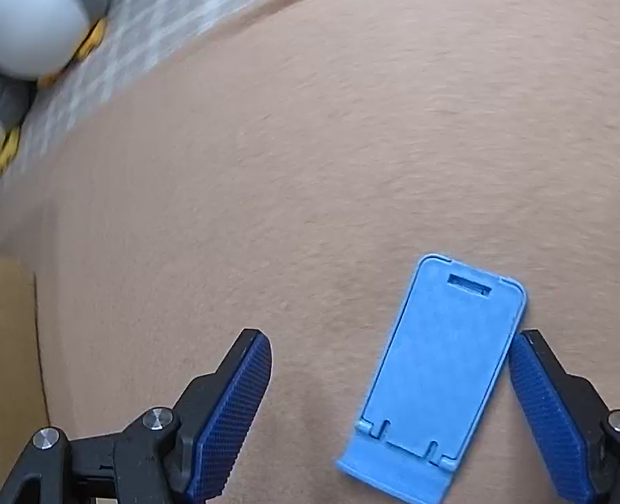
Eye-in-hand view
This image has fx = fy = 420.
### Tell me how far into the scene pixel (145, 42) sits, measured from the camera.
24.2 centimetres

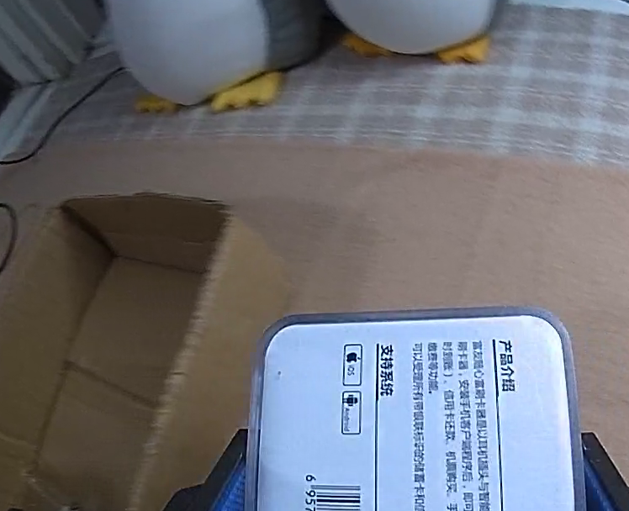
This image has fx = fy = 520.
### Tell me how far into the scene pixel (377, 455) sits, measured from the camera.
9.3 centimetres

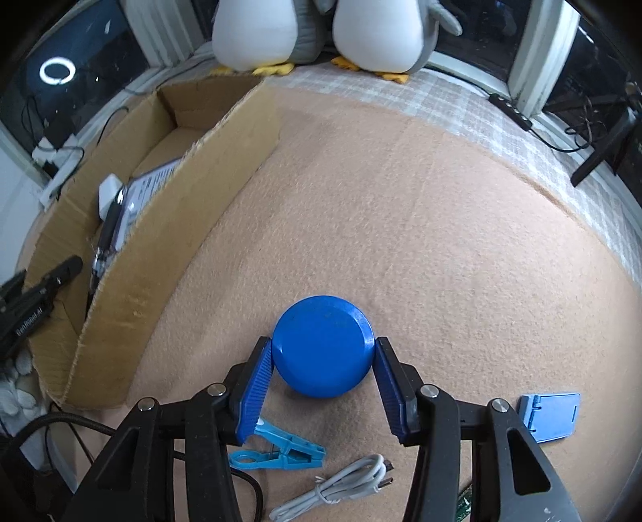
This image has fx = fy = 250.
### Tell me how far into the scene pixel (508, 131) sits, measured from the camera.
18.9 centimetres

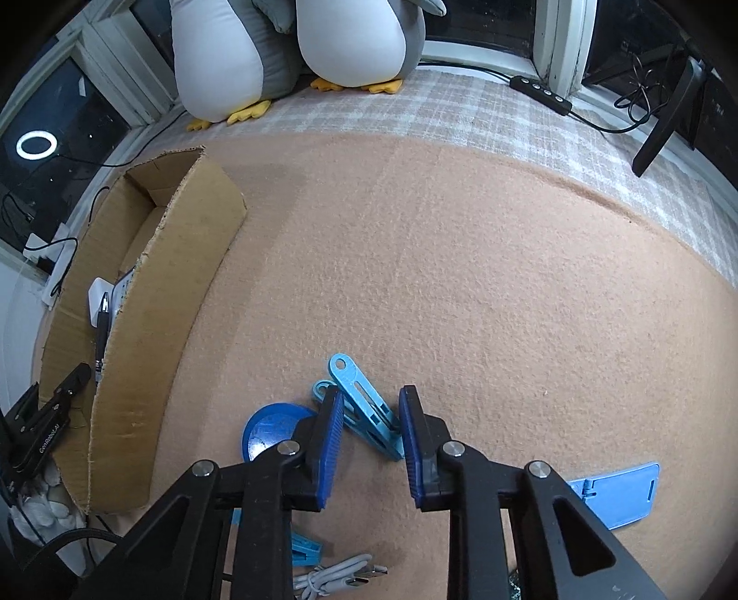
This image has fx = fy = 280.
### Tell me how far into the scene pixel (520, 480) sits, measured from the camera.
6.3 centimetres

